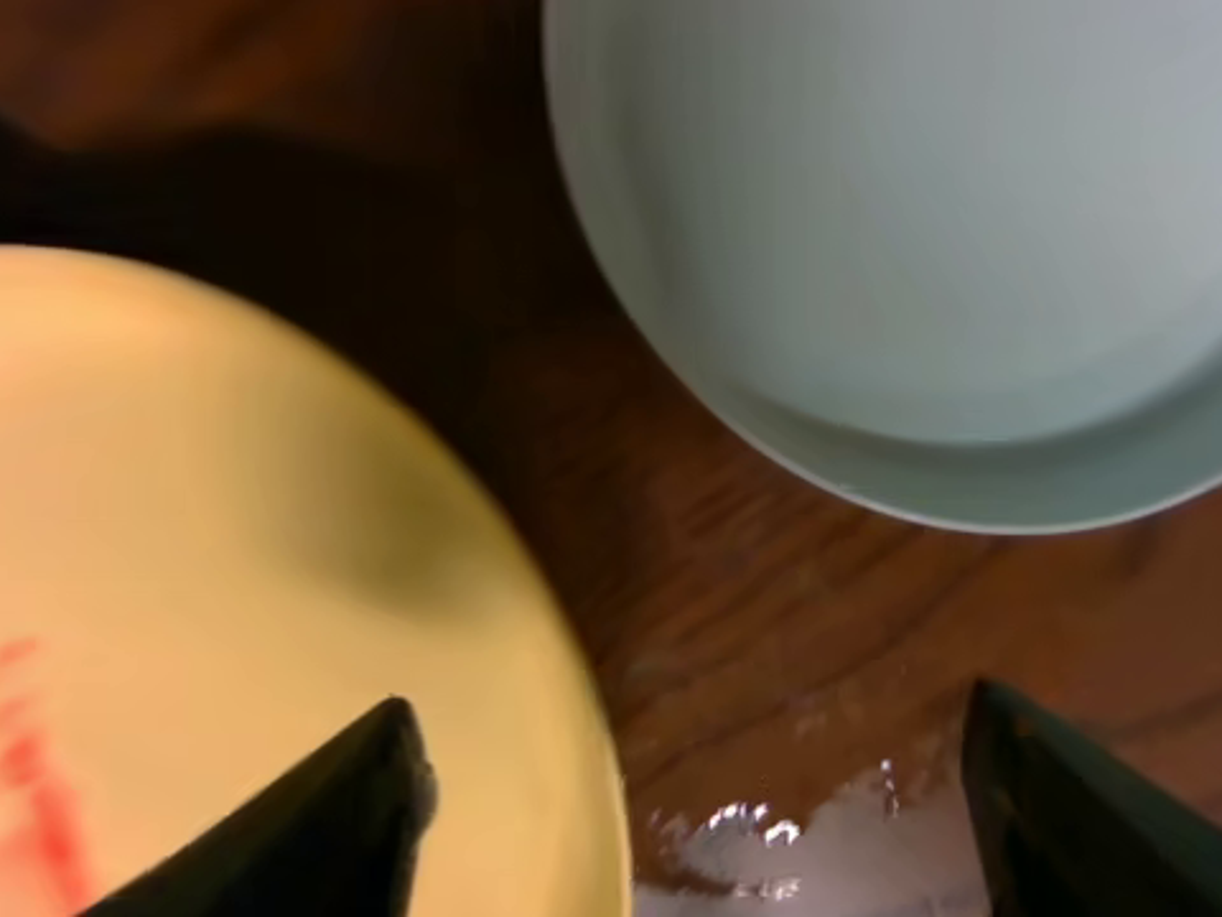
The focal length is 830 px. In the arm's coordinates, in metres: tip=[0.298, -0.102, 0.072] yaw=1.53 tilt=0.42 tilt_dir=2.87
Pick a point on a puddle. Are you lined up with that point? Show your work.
Puddle: pixel (882, 841)
Going straight down, the gripper lands at: (632, 610)
Offset right in the picture ≈ 0.057 m
Offset up in the picture ≈ -0.054 m
Picture right, in the arm's axes = (cos(yaw), sin(yaw)) = (cos(1.53), sin(1.53)) = (0.041, 0.999)
Picture up, in the arm's axes = (-sin(yaw), cos(yaw)) = (-0.999, 0.041)
Move = offset right × picture right + offset up × picture up = 0.057 × (0.041, 0.999) + (-0.054) × (-0.999, 0.041) = (0.056, 0.055) m
Target = tip + move = (0.298, -0.102) + (0.056, 0.055) = (0.354, -0.047) m
Distance to move = √(0.056² + 0.055²) = 0.078 m
Lined up (within 0.02 m)? 0.078 ≥ 0.02, so no
